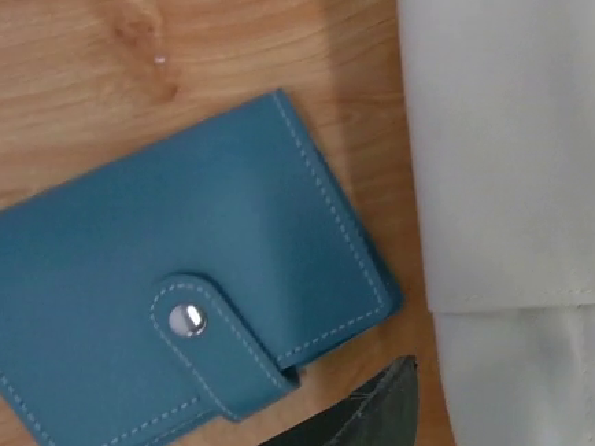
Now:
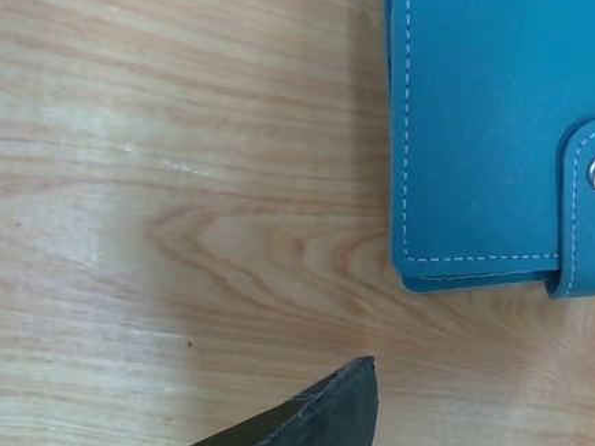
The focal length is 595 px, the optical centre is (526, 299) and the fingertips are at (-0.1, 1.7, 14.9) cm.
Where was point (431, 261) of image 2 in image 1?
out of view
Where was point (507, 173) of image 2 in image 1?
[109, 364]
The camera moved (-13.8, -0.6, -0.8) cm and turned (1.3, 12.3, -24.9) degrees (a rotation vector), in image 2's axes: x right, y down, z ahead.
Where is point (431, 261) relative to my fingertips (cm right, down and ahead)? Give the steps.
Same point in image 1: out of view, so can't triangulate
Depth ≈ 14.1 cm
Right of the camera = (x - centre x) × depth / focal length = (431 - 526) × 14.1 / 595 = -2.3 cm
Down from the camera = (y - centre y) × depth / focal length = (261 - 299) × 14.1 / 595 = -0.9 cm
Offset = (right, down, depth) - fingertips = (-2.3, -0.9, 14.1) - (-0.1, 1.7, 14.9) = (-2.2, -2.6, -0.8) cm
Between the fingers? no
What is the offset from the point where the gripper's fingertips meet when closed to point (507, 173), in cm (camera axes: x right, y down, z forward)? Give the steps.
Same point in image 1: (109, 364)
Lens distortion: small
Without the rotation = (109, 364) rotated by (-1.3, -12.3, 24.9) degrees = (-104, 142)
Disparity in x = -104 - 507 = -611 px
Pixels from centre = -104 - 526 = -630 px
Depth = (focal length × move right - pixels from centre × move ahead) / disparity = (595 × (-13.8) - (-630) × (-0.8)) / (-611) = (-8211 - 504) / (-611) = -8715 / (-611) = 14.3 cm
Right of the camera = (x - centre x) × depth / focal length = (507 - 526) × 14.3 / 595 = -0.5 cm
Down from the camera = (y - centre y) × depth / focal length = (173 - 299) × 14.3 / 595 = -3.0 cm
Offset = (right, down, depth) - fingertips = (-0.5, -3.0, 14.3) - (-0.1, 1.7, 14.9) = (-0.4, -4.7, -0.6) cm
Between the fingers? no
